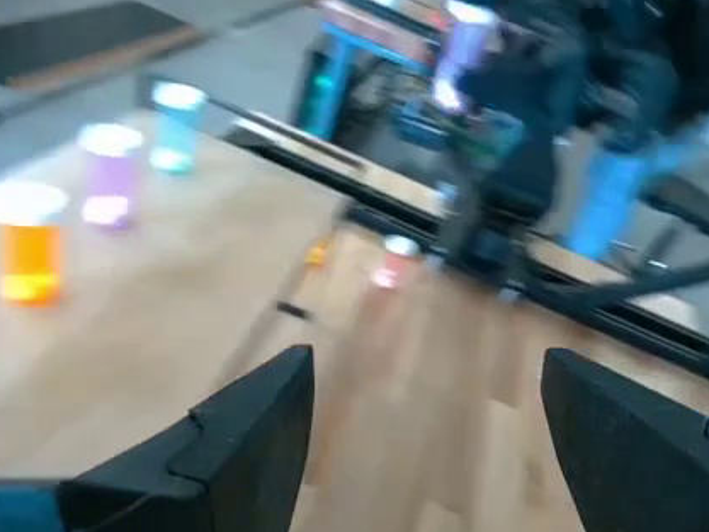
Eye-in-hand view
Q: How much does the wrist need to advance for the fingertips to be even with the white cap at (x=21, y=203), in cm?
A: 15.4
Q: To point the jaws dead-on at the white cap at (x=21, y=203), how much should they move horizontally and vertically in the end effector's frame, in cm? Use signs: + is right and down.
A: (-18.2, -0.1)
